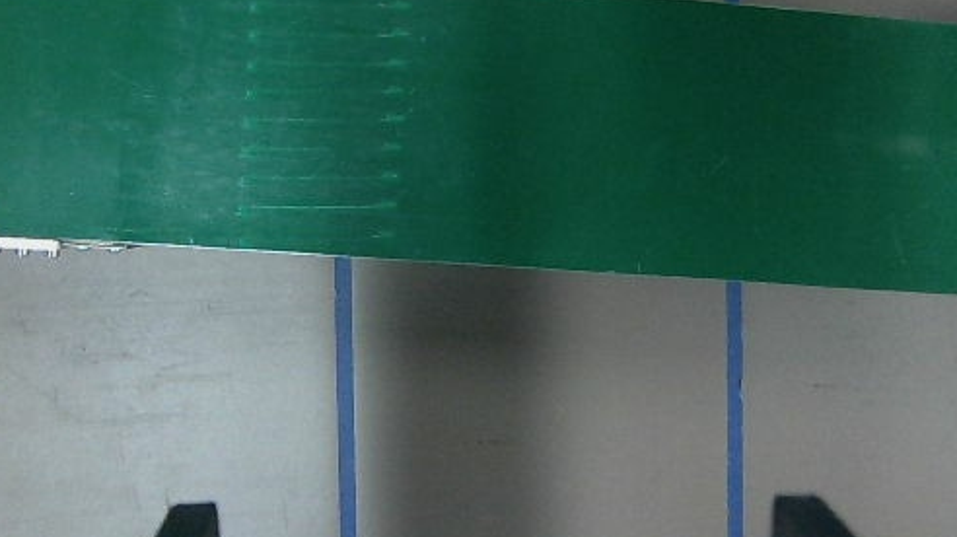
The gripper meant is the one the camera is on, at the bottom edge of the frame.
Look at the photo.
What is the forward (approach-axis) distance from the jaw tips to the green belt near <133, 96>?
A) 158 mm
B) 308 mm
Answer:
B) 308 mm
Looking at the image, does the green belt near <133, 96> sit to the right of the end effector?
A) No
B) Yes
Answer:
A) No
